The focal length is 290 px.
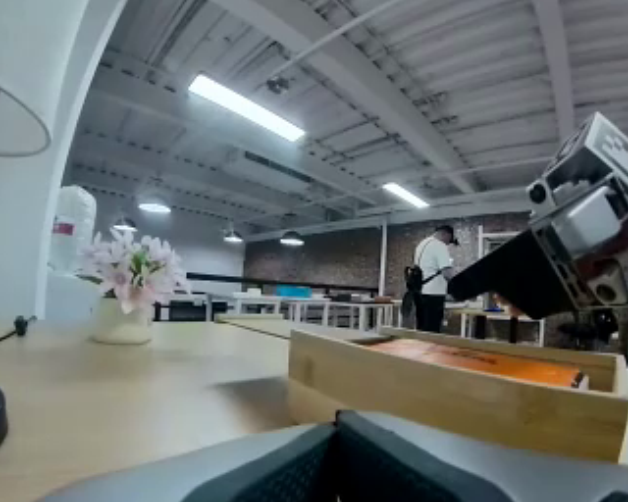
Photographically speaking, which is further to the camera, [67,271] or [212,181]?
[212,181]

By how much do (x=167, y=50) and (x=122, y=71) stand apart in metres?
0.643

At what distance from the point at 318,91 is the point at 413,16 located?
47.18 inches

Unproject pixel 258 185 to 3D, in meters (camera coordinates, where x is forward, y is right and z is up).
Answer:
(5.073, -0.971, 1.145)

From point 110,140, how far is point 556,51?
525.8 cm

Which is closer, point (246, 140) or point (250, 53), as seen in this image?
point (250, 53)

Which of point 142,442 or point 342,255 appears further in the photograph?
point 342,255

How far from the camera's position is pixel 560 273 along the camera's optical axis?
0.213 metres

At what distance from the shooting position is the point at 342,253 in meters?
4.773

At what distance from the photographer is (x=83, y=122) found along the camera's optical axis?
10.876ft

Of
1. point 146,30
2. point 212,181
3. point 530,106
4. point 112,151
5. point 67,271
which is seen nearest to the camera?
point 67,271

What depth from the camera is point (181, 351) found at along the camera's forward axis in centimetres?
46.0

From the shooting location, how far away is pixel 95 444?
15.8cm

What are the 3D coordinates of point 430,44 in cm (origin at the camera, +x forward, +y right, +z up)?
(210.7, 94.4, 174.6)

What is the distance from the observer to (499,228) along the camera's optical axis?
154.22 inches

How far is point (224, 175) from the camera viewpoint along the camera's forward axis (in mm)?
4802

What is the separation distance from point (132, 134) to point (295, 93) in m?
2.475

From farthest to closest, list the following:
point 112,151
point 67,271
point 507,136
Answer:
1. point 112,151
2. point 507,136
3. point 67,271

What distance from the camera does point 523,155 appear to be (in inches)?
131.41

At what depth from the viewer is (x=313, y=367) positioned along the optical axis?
234mm

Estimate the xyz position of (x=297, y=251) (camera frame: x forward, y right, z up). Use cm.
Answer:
(503.3, -28.6, -1.3)

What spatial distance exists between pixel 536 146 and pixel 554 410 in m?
4.229

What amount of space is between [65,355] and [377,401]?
417 mm
